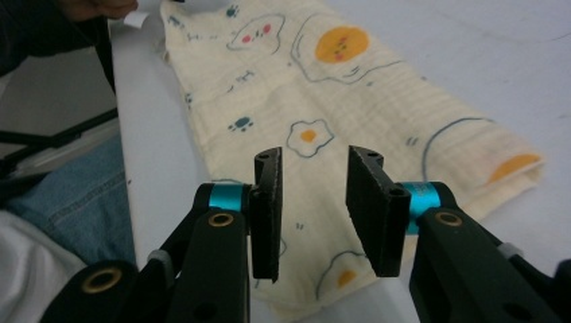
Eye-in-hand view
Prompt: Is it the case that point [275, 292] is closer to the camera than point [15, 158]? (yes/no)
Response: yes

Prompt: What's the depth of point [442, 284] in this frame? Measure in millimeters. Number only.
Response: 58

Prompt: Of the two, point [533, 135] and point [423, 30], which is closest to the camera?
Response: point [533, 135]

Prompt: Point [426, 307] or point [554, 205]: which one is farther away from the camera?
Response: point [554, 205]

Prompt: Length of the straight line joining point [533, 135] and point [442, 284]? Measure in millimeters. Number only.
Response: 135

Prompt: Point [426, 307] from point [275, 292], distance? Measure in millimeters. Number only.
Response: 75

